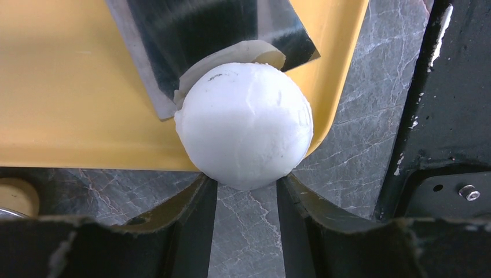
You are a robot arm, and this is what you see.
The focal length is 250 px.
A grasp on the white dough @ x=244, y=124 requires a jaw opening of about 5.7 cm.
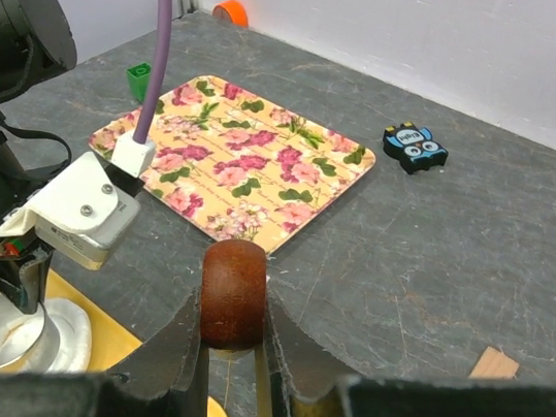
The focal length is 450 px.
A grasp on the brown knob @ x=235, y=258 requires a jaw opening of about 1.5 cm.
